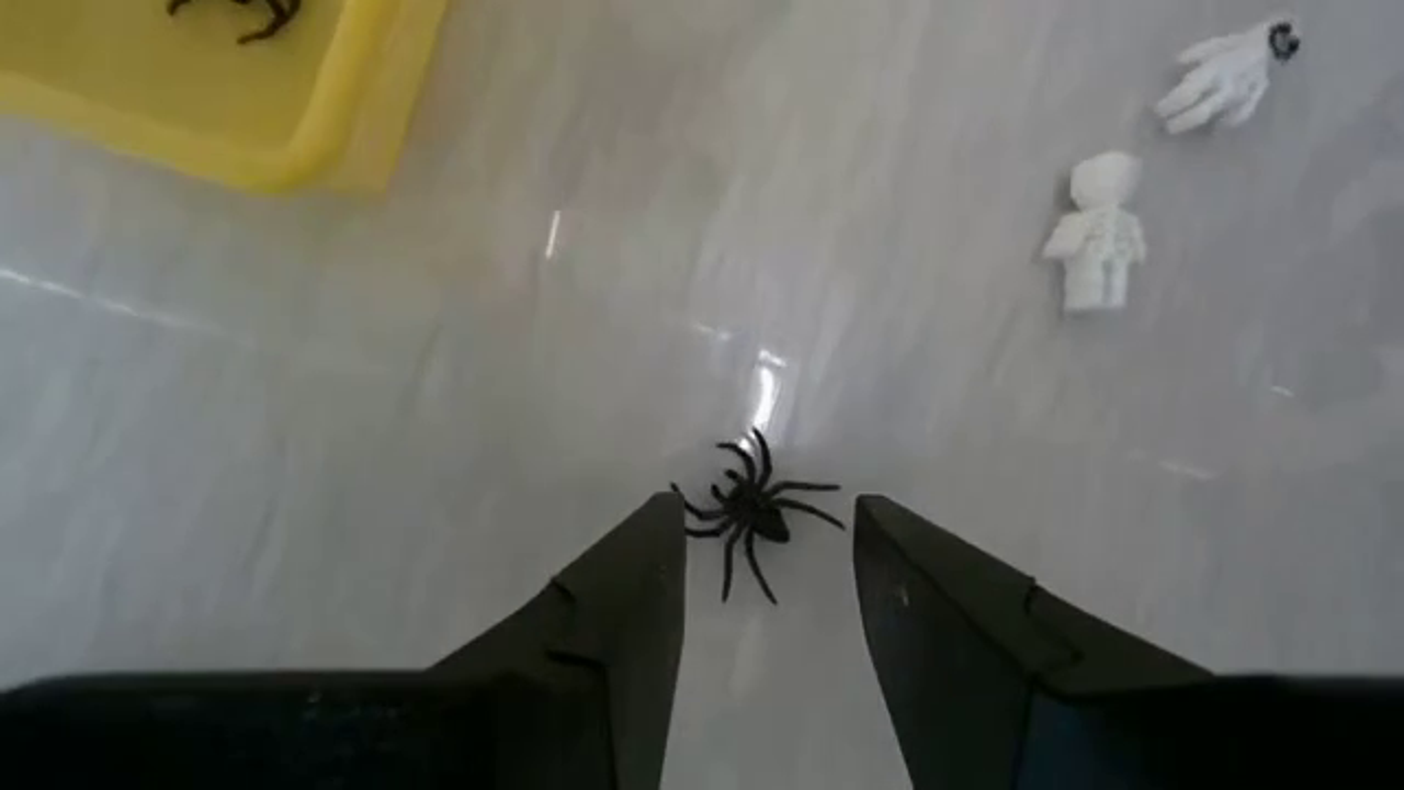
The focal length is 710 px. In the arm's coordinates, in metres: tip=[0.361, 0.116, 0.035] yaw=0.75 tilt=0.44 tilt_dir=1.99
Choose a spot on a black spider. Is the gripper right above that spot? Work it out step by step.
Black spider: at (753, 505)
Where the gripper would land: (731, 506)
Error right in the image ≈ 0.005 m
Error up in the image ≈ -0.001 m
Image right, in the arm's axes = (cos(yaw), sin(yaw)) = (cos(0.75), sin(0.75)) = (0.732, 0.682)
Image up, in the arm's axes = (-sin(yaw), cos(yaw)) = (-0.682, 0.732)
Move = error right × image right + error up × image up = 0.005 × (0.732, 0.682) + (-0.001) × (-0.682, 0.732) = (0.004, 0.003) m
Target = tip + move = (0.361, 0.116) + (0.004, 0.003) = (0.365, 0.119) m
Length of the move = √(0.004² + 0.003²) = 0.005 m
Lined up (within 0.02 m)? 0.005 < 0.02, so yes
